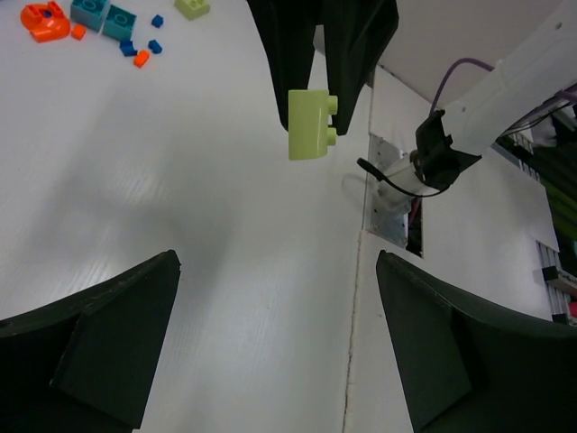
Could you check if point (201, 313) is closer to the camera than 0.2 metres? No
What's the depth to point (347, 368)? 0.436 metres
I'd like to know the distance between point (347, 368) and point (63, 395). 0.408 metres
How far from the camera would you say point (63, 395) is? 0.075 metres
What's the camera's distance to point (135, 207)? 0.377 metres
Distance from point (150, 189) to point (135, 207)? 0.027 metres
Work out whether point (270, 182) or point (54, 182) is the more distant one. Point (270, 182)
Find the distance between point (150, 189) and the camera. 0.392 metres
